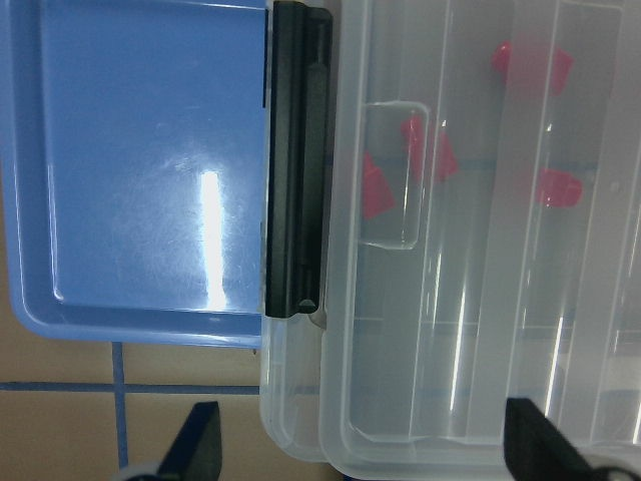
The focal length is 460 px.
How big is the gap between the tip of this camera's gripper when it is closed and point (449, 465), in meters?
0.18

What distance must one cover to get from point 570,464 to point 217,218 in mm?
380

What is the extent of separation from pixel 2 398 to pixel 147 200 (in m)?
0.26

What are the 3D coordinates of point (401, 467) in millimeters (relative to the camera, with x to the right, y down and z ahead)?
(49, 143, 295)

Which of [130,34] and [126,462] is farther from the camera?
[126,462]

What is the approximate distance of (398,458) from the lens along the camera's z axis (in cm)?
29.8

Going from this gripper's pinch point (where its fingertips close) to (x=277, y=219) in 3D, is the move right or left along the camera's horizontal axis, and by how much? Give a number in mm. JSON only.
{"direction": "left", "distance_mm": 39}

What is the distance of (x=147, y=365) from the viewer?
475 millimetres

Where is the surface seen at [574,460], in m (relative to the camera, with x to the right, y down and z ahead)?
(0.059, 0.052, 0.110)

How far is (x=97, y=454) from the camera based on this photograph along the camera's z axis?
0.49 m

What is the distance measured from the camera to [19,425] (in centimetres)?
48.6

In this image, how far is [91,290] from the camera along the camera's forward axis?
1.495 ft

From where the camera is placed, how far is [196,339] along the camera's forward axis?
44.5 centimetres

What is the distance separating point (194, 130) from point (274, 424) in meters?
0.27

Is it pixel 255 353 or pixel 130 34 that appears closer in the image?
pixel 130 34

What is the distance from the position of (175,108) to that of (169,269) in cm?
15.2

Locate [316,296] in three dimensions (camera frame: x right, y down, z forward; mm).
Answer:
(-4, 33, 289)

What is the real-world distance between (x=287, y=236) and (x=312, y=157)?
0.159 ft

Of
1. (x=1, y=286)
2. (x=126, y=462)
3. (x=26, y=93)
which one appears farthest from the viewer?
(x=126, y=462)

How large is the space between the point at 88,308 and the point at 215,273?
130 millimetres

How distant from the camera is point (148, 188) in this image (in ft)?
1.44

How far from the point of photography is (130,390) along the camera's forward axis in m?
0.48

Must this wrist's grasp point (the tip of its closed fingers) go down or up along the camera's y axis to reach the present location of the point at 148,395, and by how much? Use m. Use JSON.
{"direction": "down", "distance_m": 0.101}

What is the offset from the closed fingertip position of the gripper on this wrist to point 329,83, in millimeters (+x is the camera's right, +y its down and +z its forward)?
(-9, -148, 104)

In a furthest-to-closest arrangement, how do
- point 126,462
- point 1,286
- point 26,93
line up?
point 126,462, point 1,286, point 26,93

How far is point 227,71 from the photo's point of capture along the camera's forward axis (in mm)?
419

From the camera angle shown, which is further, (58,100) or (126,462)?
(126,462)
